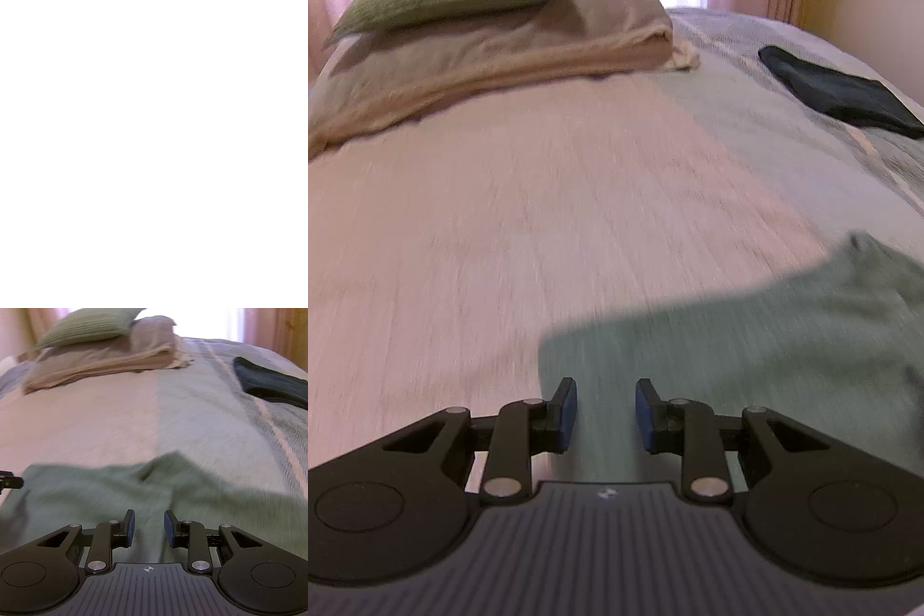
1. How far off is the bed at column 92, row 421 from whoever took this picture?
around 36.8 centimetres
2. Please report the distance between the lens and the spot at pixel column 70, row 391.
around 52.1 centimetres
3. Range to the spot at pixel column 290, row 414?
around 33.3 centimetres
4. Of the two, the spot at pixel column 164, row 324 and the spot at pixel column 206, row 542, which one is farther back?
the spot at pixel column 164, row 324
